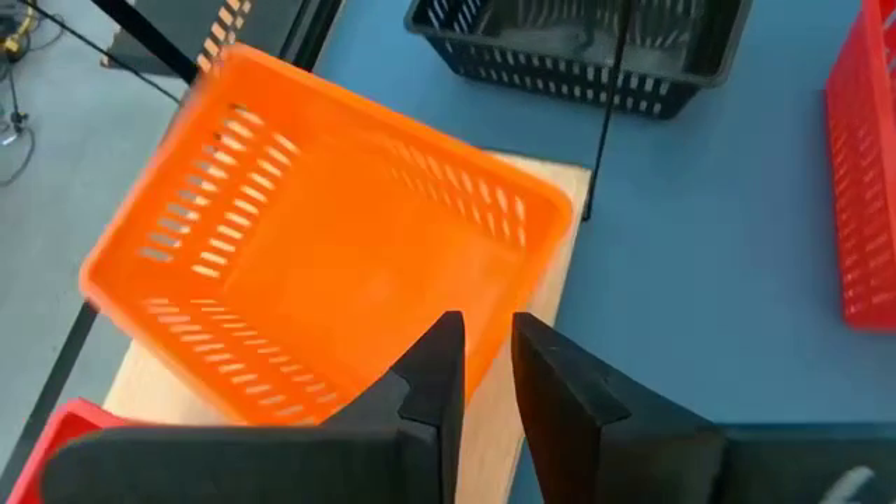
offset from gripper axis to the black basket @ (542, 70) (cm; count right and up as positive) ... (4, 7)
fingertip move to the wooden board @ (150, 398) (cm; use signs: + is right and up and forward) ... (-16, -9, 9)
the black basket @ (542, 70) approach depth from the gripper tips (cm) ... 15
